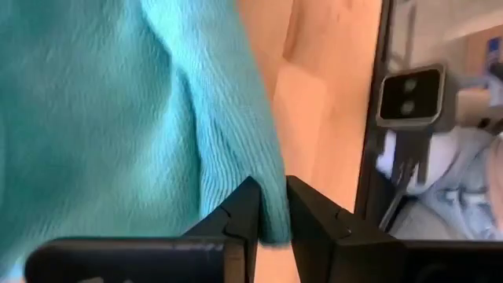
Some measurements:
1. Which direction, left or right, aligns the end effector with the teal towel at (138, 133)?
left
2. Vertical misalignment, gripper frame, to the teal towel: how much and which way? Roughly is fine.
up: 0.02 meters
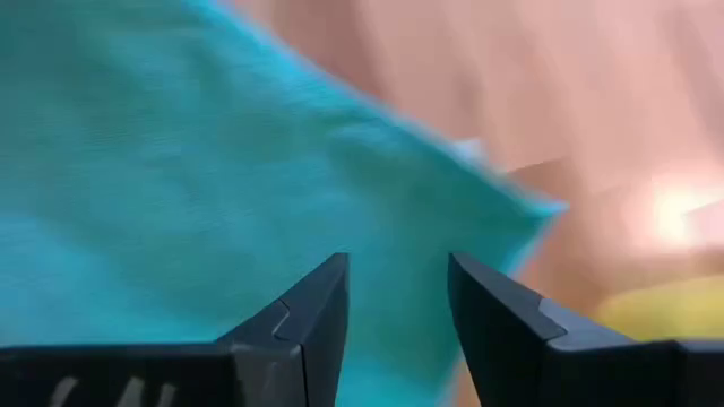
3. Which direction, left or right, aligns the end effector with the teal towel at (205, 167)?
left
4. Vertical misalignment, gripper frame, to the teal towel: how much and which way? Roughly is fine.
up: 0.02 meters
